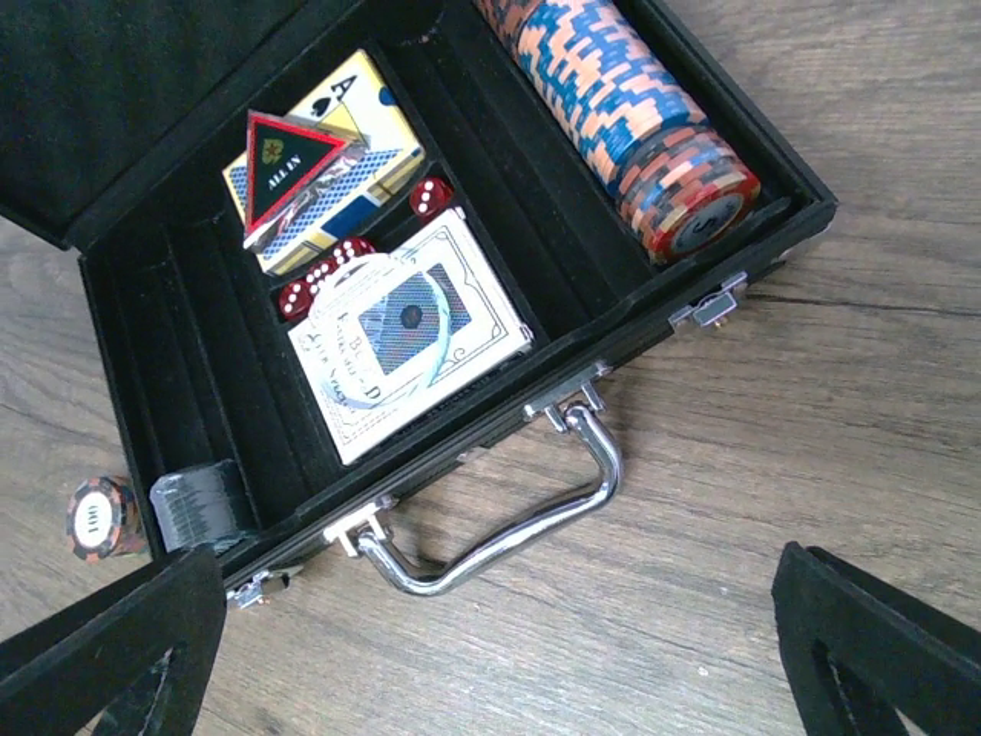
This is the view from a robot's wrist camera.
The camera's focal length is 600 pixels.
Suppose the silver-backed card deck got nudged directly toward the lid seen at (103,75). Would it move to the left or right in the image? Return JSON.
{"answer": "left"}
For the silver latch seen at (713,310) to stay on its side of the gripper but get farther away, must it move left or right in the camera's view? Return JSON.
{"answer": "right"}
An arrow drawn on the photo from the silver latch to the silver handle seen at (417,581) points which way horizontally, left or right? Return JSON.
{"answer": "left"}
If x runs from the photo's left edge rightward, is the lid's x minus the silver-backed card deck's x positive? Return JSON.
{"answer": "no"}
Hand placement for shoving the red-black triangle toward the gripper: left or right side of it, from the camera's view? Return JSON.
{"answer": "left"}
